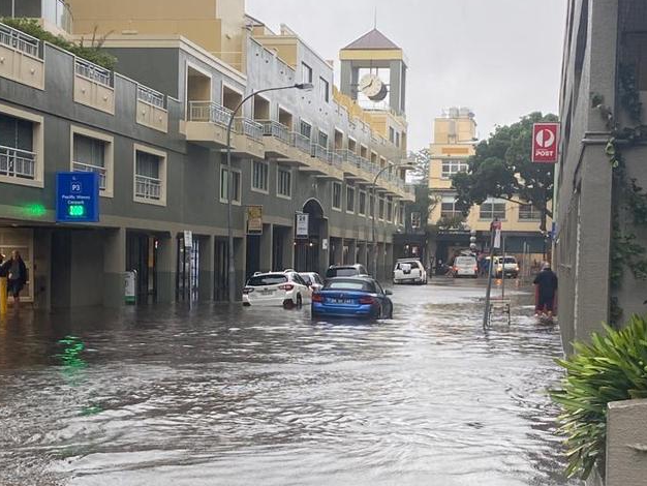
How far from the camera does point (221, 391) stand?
13091mm

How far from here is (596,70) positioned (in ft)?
40.3

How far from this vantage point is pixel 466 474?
27.5ft

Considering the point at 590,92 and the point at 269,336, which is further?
the point at 269,336

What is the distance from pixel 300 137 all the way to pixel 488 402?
38.9 m

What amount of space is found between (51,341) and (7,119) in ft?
29.1

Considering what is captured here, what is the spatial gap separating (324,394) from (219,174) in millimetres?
29837

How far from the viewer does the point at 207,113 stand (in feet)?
126

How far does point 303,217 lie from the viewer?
5128cm

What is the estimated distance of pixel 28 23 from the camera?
3023 cm

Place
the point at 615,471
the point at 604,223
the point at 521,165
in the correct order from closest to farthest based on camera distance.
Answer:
the point at 615,471 < the point at 604,223 < the point at 521,165

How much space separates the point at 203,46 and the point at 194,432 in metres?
35.0

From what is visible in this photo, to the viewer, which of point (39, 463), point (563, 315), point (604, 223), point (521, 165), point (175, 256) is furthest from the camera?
point (521, 165)

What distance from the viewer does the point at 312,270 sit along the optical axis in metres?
61.3

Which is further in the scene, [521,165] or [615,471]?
[521,165]

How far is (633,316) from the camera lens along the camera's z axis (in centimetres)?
668

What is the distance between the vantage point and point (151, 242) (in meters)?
38.7

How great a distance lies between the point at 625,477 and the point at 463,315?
25388mm

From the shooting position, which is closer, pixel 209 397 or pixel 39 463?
pixel 39 463

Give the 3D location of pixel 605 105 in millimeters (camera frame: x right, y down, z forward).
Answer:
(3608, -1754, 12209)

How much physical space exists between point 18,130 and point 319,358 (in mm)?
13538

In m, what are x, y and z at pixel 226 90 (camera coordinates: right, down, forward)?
(-4.28, -6.76, 42.28)

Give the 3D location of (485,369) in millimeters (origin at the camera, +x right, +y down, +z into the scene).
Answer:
(2764, 2163, 16293)
